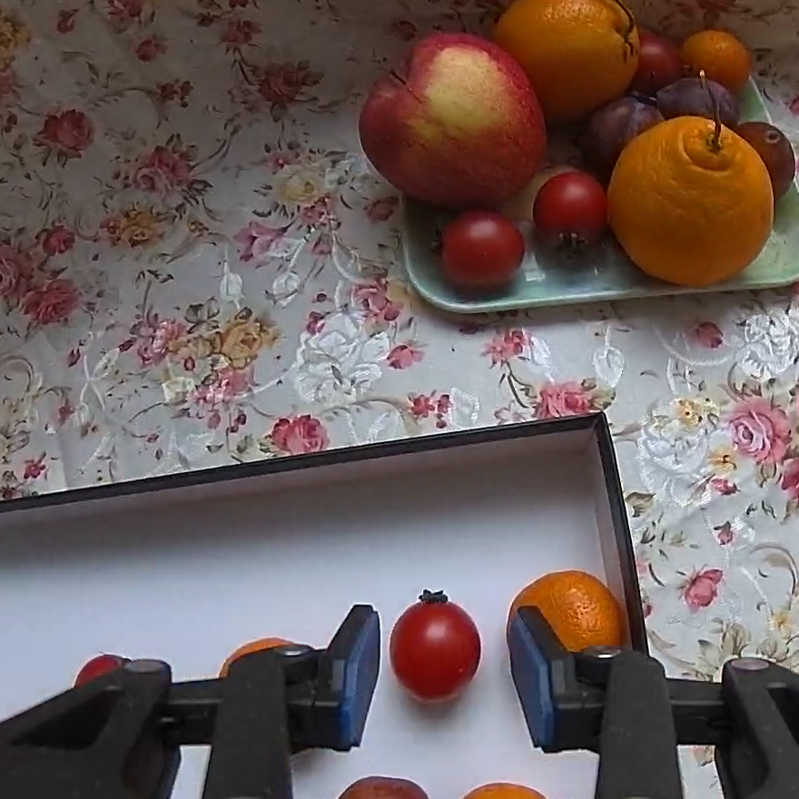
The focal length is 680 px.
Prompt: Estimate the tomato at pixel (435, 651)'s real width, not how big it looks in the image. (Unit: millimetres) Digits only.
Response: 32

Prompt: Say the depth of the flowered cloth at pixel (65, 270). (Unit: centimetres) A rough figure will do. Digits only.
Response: 29

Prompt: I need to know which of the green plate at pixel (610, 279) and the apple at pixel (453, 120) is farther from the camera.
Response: green plate

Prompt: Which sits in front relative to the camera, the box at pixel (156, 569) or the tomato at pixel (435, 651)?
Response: tomato

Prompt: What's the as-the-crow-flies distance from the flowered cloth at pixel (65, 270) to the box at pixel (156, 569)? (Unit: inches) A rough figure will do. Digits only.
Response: 6

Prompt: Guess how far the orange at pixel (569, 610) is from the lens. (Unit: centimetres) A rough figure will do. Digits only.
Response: 21

